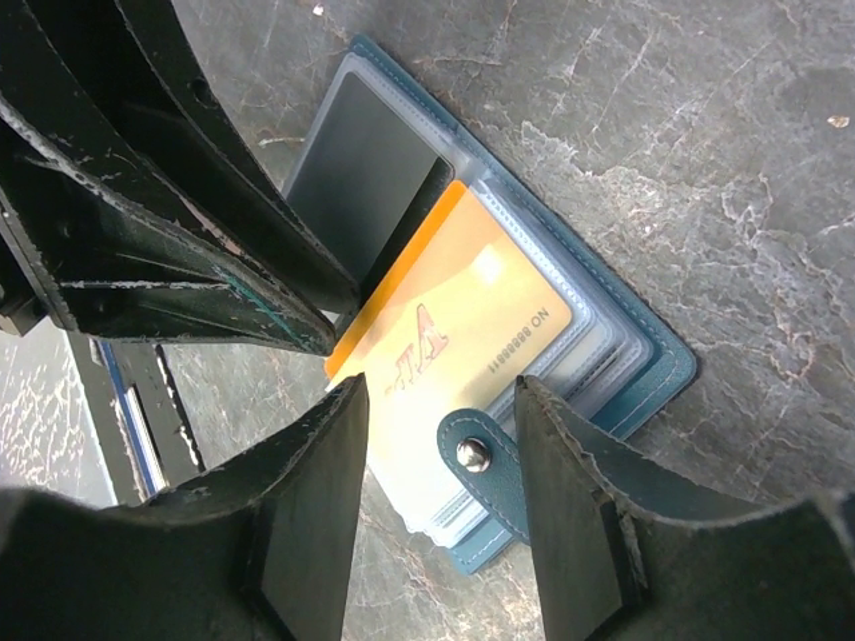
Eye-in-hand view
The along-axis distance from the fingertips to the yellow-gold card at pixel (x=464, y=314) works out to 0.02 metres.
